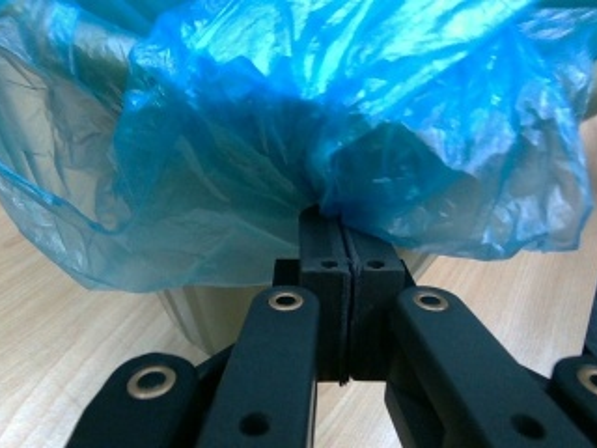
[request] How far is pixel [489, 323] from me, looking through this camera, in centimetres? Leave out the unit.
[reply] 27.1
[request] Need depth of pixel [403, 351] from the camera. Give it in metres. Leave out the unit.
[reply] 0.074
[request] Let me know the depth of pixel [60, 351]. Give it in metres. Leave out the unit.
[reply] 0.232
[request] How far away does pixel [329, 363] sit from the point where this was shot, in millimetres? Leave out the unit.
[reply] 83
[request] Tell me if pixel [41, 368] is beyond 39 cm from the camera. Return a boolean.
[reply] false
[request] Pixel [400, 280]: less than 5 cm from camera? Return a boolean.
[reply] false
